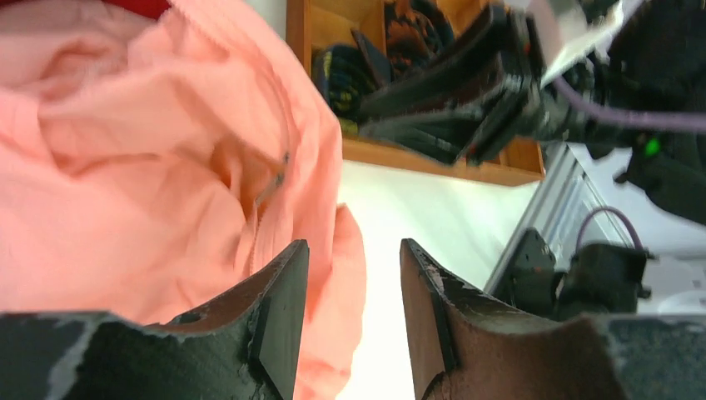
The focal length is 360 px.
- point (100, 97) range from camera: 18.2 centimetres
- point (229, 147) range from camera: 25.2 centimetres
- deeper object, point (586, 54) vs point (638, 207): Point (638, 207)
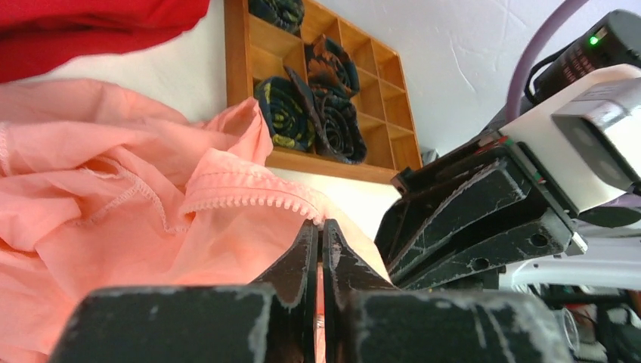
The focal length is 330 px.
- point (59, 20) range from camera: 25.8 centimetres
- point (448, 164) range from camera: 20.0 centimetres
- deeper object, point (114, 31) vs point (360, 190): Point (360, 190)
